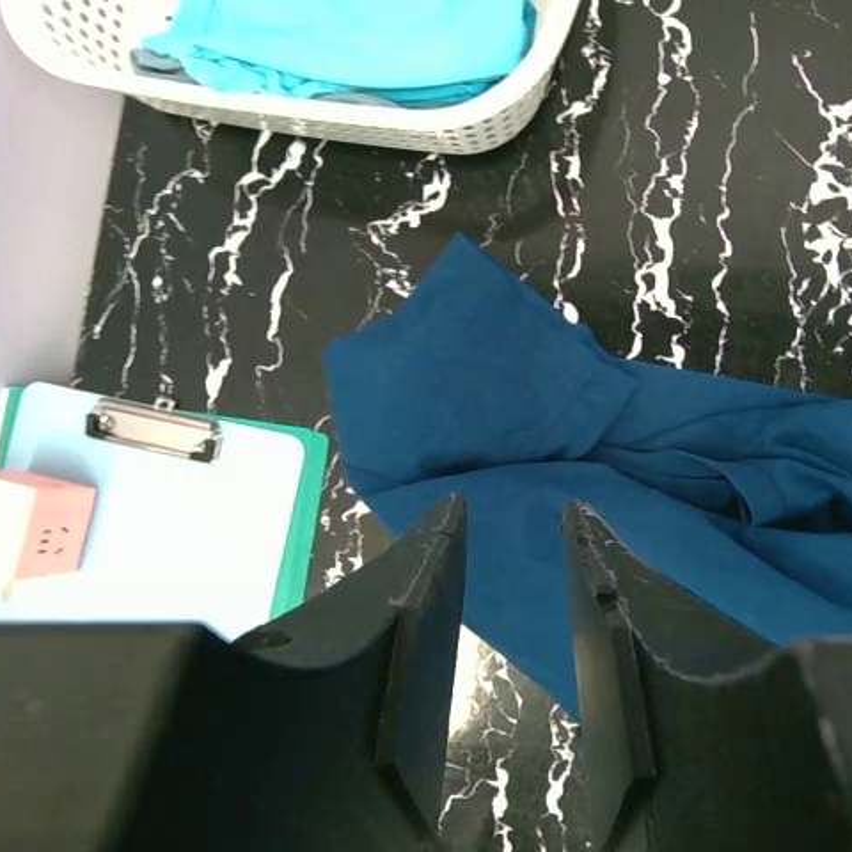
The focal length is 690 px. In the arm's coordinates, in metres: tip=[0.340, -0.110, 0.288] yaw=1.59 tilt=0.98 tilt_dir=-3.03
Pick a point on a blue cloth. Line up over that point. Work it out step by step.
Blue cloth: pixel (735, 483)
Where the gripper would land: (581, 512)
Gap right in the picture ≈ 0.084 m
Gap up in the picture ≈ 0.017 m
Picture right, in the arm's axes = (cos(yaw), sin(yaw)) = (cos(1.59), sin(1.59)) = (-0.019, 1.000)
Picture up, in the arm's axes = (-sin(yaw), cos(yaw)) = (-1.000, -0.019)
Move = gap right × picture right + gap up × picture up = 0.084 × (-0.019, 1.000) + 0.017 × (-1.000, -0.019) = (-0.019, 0.084) m
New position = tip + move = (0.340, -0.110) + (-0.019, 0.084) = (0.321, -0.026) m
Length of the move = √((-0.019)² + 0.084²) = 0.086 m
Lined up before moving (within 0.02 m)? 0.086 ≥ 0.02, so no
